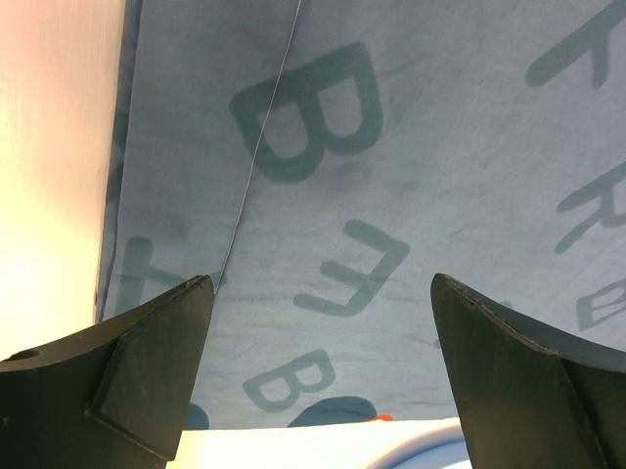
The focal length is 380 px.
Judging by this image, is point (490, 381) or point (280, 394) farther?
point (280, 394)

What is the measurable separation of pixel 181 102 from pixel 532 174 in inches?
6.45

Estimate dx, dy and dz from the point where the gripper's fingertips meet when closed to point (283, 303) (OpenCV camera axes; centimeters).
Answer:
(-1.9, 1.7, 5.2)

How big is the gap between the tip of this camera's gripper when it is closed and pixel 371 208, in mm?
49

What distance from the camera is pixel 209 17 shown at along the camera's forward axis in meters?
0.12

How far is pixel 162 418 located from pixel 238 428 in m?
0.18

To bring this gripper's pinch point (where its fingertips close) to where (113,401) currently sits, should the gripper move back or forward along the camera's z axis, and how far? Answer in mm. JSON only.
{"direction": "back", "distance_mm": 69}

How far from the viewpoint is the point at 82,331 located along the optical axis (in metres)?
0.09

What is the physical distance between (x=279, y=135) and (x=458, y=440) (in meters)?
0.35

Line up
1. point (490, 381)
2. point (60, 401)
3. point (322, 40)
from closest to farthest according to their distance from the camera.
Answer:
point (60, 401), point (490, 381), point (322, 40)

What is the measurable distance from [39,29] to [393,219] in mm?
150

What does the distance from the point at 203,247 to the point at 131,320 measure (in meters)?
0.07

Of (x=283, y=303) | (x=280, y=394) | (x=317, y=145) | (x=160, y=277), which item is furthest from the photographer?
(x=280, y=394)

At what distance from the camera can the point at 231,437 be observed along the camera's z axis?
26.8cm

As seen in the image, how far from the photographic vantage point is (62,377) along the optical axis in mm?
65

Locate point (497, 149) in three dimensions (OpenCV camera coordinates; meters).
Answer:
(0.082, -0.039, 0.174)

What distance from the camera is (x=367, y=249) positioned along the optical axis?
19.2 cm

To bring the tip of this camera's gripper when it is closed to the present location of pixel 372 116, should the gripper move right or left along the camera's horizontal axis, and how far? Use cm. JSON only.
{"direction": "right", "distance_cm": 2.1}

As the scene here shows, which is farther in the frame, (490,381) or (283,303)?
(283,303)

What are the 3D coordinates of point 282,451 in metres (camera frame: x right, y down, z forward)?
(-0.028, 0.170, 0.297)

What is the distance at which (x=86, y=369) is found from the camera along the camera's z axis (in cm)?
7.1

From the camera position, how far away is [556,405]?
0.228 feet

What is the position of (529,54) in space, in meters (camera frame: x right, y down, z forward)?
(0.085, -0.073, 0.151)

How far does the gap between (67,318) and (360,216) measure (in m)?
0.14

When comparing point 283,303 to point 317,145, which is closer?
point 317,145

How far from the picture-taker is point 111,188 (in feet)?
0.48

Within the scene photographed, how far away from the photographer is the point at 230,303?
0.633ft
